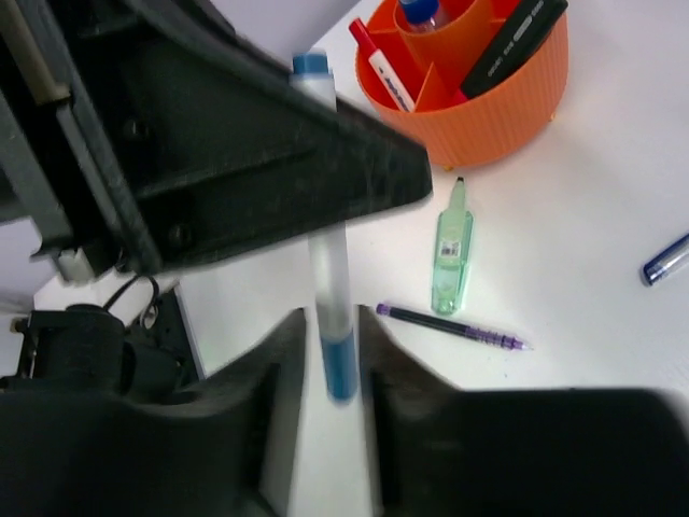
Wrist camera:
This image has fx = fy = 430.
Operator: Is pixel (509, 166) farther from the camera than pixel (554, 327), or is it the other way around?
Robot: pixel (509, 166)
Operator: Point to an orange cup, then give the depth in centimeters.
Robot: (506, 96), 26.7 centimetres
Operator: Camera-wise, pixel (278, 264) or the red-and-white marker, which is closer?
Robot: red-and-white marker
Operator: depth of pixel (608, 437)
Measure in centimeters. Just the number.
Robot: 3.1
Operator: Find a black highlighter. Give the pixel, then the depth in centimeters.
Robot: (511, 39), 25.1 centimetres
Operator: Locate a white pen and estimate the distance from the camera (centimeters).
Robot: (328, 268), 13.3 centimetres
